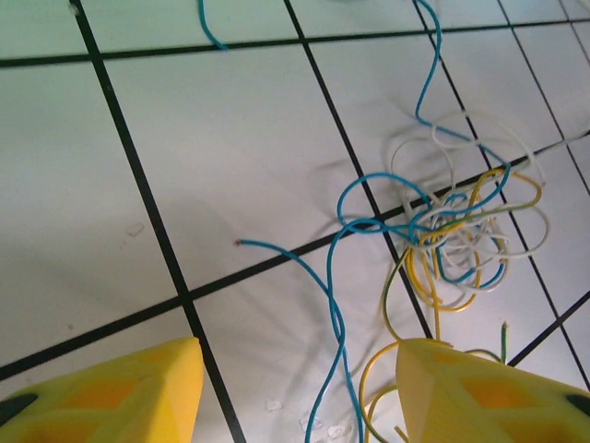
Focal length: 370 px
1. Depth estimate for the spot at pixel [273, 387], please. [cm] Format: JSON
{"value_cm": 14.0}
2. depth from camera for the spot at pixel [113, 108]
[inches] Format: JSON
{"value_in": 5.5}
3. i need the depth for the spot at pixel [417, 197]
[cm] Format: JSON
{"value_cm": 19.6}
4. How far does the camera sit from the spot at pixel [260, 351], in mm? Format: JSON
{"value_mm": 141}
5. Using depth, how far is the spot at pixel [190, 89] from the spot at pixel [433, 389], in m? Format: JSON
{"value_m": 0.142}
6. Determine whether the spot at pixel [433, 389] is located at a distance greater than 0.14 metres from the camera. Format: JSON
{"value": false}
